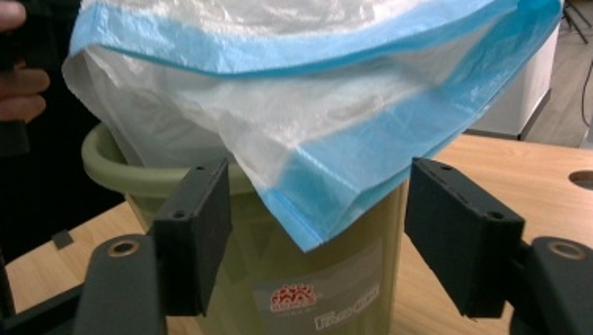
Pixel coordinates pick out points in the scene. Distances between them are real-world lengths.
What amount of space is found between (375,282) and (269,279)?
76mm

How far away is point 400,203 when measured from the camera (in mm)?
216

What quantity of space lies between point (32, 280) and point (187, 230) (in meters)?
0.46

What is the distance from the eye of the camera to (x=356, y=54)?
0.17m

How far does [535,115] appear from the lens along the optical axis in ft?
6.19

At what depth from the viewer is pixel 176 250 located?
0.07 meters

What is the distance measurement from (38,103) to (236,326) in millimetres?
195

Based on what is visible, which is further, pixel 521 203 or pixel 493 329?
pixel 521 203

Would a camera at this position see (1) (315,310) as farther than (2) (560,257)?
Yes

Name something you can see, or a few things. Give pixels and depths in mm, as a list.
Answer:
- bin [318, 288]: 193 mm

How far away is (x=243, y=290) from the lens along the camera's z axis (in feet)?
0.62

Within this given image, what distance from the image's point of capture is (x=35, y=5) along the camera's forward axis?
182 mm

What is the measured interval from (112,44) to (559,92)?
2.76m

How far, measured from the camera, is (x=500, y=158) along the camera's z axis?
1.601 ft

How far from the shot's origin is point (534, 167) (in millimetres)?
455

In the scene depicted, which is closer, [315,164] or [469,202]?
[469,202]

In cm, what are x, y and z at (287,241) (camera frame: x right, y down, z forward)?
(-0.5, 3.8, 17.5)

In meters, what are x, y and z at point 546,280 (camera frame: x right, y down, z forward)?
(0.045, 0.021, 0.063)
